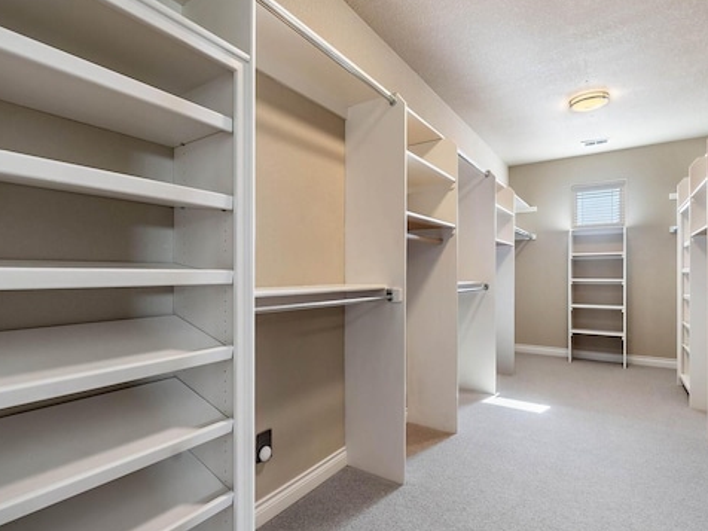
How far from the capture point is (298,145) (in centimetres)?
198

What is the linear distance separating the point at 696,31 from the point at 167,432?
12.1ft

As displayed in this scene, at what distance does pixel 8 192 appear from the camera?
1010 millimetres

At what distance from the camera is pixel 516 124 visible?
14.4 ft

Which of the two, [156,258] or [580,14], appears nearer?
[156,258]

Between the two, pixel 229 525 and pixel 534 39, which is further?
pixel 534 39

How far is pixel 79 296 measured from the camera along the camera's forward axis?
1.12 m

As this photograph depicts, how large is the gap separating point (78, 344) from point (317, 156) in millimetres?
1443

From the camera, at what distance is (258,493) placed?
1695mm

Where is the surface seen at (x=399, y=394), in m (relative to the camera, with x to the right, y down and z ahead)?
(0.23, 0.68, 2.07)

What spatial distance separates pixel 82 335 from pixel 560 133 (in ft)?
16.3

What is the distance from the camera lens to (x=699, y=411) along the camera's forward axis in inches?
128

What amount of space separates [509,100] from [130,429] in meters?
3.89

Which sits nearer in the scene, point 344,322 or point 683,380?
point 344,322

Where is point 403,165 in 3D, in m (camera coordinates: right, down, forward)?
(0.25, -0.50, 2.10)

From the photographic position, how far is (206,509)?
1045mm

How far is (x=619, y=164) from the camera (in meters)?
5.31

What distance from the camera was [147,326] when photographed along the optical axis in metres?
1.18

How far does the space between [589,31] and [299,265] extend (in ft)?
7.98

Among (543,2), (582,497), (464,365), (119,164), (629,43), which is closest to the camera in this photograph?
(119,164)

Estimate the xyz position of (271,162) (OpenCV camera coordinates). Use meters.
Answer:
(-0.38, -0.46, 1.83)

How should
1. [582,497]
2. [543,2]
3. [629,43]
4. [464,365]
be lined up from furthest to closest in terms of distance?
1. [464,365]
2. [629,43]
3. [543,2]
4. [582,497]

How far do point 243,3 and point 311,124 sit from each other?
862mm
